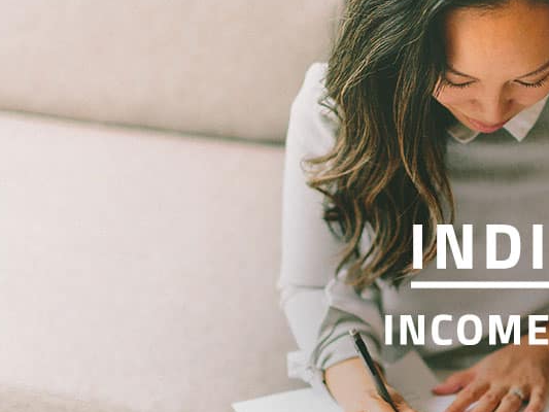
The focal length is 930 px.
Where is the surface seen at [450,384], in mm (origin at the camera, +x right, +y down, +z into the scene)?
(183, 187, 955)

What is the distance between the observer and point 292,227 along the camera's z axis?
3.38 feet

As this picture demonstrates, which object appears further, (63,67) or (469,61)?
(63,67)

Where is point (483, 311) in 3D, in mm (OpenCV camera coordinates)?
(232, 117, 1018)

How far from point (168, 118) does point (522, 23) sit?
923mm

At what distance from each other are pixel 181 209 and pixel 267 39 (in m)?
0.31

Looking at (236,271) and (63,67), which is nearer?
(236,271)

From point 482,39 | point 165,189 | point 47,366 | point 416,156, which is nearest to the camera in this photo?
point 482,39

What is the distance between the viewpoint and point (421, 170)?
951 mm

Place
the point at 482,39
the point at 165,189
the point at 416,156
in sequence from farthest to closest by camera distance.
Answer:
the point at 165,189 > the point at 416,156 > the point at 482,39

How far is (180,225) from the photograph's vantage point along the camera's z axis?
1.39 metres

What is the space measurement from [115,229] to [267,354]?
353 mm

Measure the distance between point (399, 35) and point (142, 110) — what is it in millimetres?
867

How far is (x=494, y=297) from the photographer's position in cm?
101

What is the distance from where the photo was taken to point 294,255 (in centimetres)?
104

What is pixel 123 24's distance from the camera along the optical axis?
157 cm

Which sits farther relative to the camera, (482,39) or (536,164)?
(536,164)

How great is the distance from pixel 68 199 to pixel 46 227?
0.26ft

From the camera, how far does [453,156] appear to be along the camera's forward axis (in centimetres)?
98

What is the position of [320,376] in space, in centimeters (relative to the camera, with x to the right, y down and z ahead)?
(5, 18, 100)

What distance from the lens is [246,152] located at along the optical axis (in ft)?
5.20

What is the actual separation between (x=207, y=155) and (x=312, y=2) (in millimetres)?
305

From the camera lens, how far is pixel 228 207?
1.44 meters
